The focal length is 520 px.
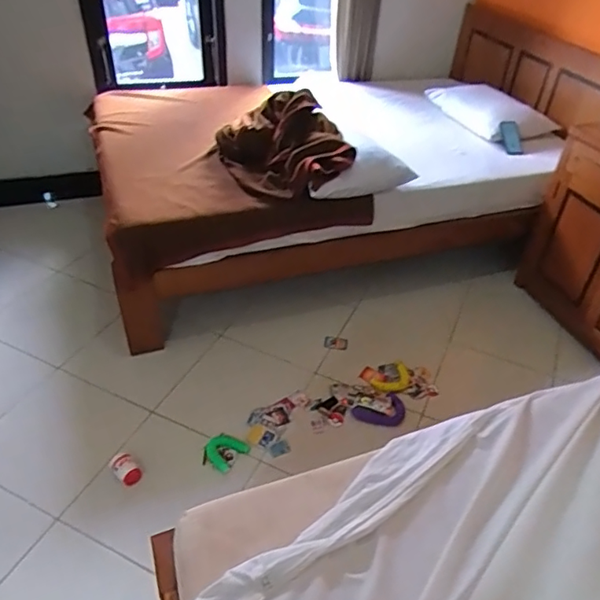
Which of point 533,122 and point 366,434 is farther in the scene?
point 533,122

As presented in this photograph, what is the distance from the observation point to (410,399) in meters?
1.822

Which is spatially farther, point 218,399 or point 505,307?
point 505,307

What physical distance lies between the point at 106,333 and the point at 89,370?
140 mm

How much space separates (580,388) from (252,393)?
992mm

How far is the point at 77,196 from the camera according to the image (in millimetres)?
2609

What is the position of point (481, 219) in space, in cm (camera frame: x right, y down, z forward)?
(75.3, -33.3, 212.8)

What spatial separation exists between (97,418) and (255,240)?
758 mm

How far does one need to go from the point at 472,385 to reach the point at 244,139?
48.39 inches

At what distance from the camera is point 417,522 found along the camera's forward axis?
951mm

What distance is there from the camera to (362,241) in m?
2.010

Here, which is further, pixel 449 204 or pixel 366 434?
pixel 449 204

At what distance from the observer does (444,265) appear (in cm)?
220.7

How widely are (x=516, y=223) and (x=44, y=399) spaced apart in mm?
1863

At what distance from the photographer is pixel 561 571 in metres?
0.823

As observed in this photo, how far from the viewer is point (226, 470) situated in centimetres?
160.6

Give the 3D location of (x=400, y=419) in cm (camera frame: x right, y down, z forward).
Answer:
(33.9, 40.0, 176.0)

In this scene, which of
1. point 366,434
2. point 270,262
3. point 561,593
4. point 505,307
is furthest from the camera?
point 505,307

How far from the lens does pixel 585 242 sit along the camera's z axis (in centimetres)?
192.7

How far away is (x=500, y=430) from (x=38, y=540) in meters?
1.206

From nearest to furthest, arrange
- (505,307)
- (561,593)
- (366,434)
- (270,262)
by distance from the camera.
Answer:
(561,593), (366,434), (270,262), (505,307)

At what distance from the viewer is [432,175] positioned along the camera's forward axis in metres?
2.056

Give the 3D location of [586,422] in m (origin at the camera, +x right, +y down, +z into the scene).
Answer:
(0.619, 0.265, 1.117)
